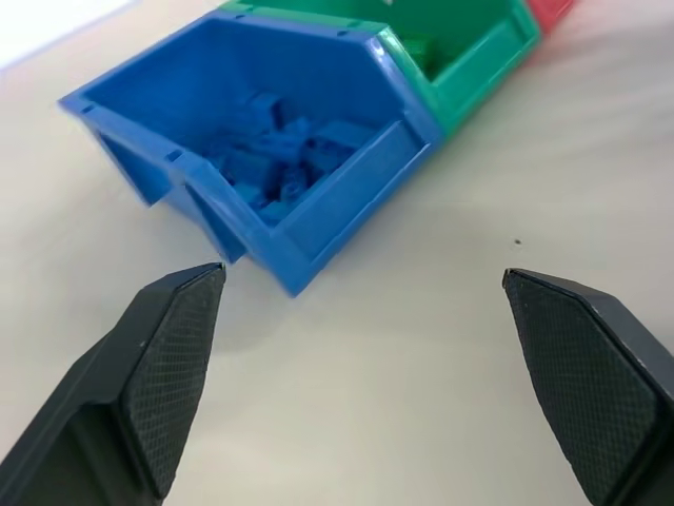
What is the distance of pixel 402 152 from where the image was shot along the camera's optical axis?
213 millimetres

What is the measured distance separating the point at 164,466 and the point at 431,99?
0.209 m

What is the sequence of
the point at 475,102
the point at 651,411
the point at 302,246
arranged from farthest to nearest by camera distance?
the point at 475,102 → the point at 302,246 → the point at 651,411

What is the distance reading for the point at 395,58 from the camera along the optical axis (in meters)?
0.212

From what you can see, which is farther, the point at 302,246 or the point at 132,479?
the point at 302,246

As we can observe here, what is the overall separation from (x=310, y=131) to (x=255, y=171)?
0.045 meters

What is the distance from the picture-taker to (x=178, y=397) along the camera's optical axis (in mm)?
73

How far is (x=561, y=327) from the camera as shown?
3.09 inches

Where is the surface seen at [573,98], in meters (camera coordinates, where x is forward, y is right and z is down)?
(0.265, 0.153, -0.101)

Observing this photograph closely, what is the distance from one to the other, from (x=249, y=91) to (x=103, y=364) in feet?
0.886

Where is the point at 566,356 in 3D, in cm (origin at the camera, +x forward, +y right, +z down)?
(7.7, 4.3, 1.9)

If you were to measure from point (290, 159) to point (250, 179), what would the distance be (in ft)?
0.091

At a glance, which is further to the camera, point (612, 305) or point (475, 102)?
point (475, 102)

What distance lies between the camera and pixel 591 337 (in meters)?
0.070

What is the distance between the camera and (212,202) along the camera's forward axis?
0.173 metres

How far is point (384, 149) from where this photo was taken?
8.21 inches

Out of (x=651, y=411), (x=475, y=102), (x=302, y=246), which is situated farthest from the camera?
(x=475, y=102)

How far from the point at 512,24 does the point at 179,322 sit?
28.2 cm

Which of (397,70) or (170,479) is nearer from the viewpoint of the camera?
(170,479)

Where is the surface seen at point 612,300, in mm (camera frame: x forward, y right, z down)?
(75, 50, 8)

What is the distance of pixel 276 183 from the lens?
0.253 m

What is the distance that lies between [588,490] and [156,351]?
75 millimetres

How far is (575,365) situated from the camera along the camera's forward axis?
0.242 feet
